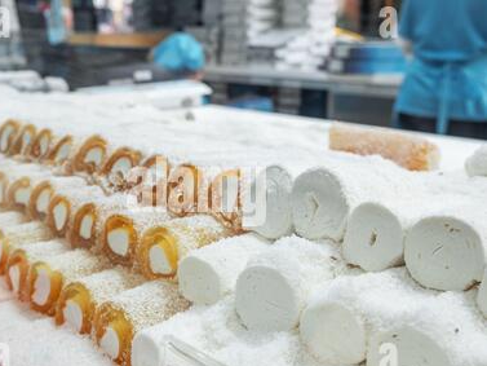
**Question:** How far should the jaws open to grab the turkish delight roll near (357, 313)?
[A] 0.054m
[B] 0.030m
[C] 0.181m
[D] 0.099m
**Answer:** [A]

